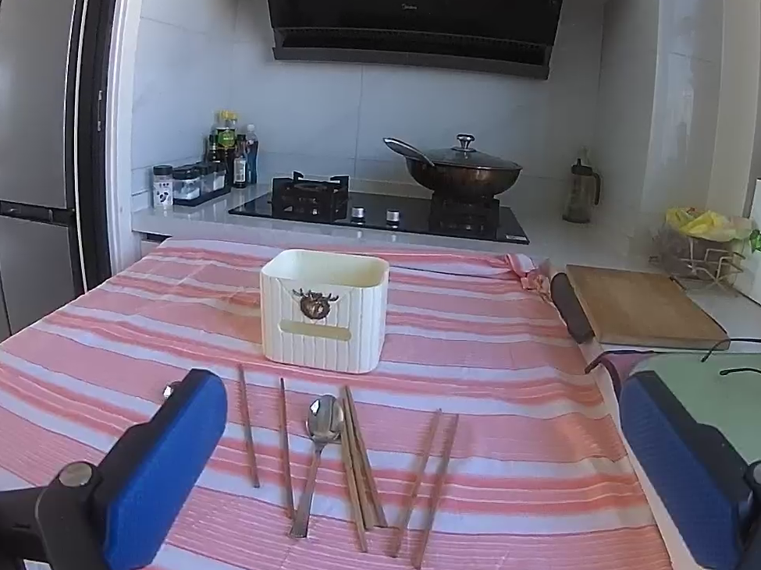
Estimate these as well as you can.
> need distance the white ribbed holder at (322, 304) to the wooden board at (631, 308)
(in cm)
Going straight from the white ribbed holder at (322, 304) to the wooden board at (631, 308) covers 46.9cm.
> In the real world, how wide is the white ribbed holder at (322, 304) (cm)?
To fit around the white ribbed holder at (322, 304), the fingers should spread 16.4cm.
> i need the depth for the white ribbed holder at (322, 304)
(in cm)
The scene depth at the white ribbed holder at (322, 304) is 58.7cm.
